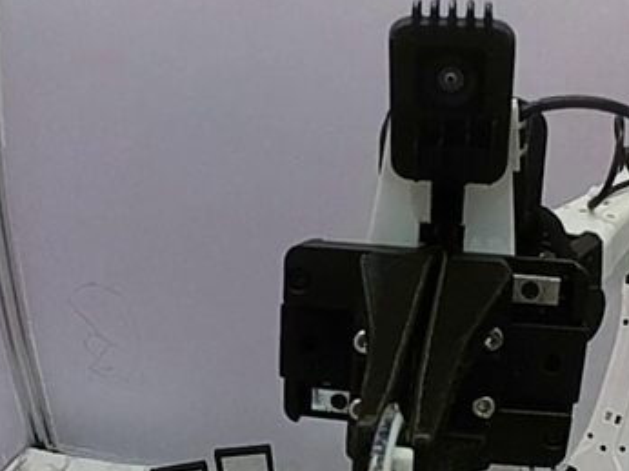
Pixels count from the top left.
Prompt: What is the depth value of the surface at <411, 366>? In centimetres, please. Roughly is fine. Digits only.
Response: 15

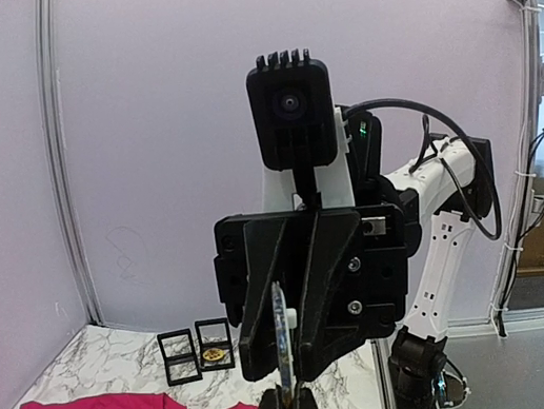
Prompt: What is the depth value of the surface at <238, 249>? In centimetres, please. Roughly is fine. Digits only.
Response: 18

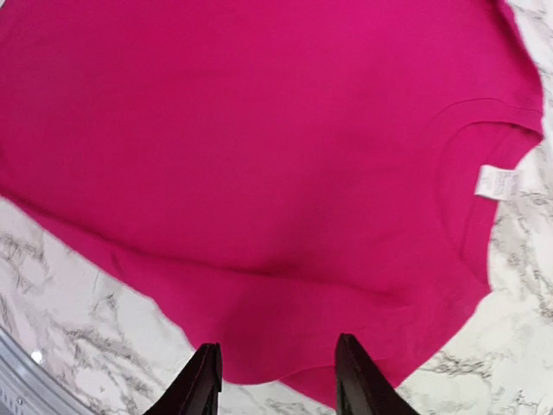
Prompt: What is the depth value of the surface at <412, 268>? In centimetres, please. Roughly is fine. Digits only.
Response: 19

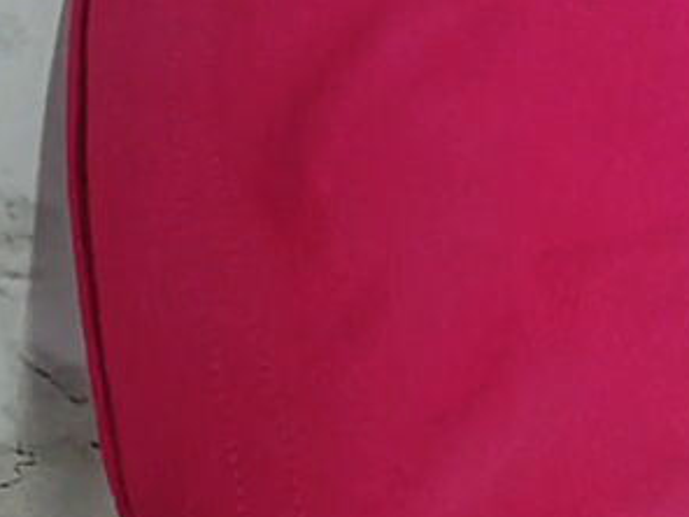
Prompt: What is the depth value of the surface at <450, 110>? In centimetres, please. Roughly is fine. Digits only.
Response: 15

